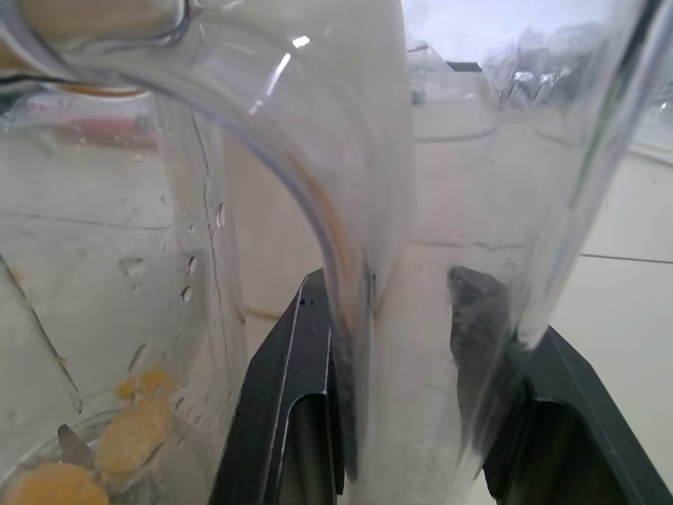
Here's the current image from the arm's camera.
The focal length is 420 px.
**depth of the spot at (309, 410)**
Roughly 6.0 cm.

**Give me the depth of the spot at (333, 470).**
Roughly 6.7 cm.

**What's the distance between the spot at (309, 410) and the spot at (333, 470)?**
Roughly 1.5 cm.

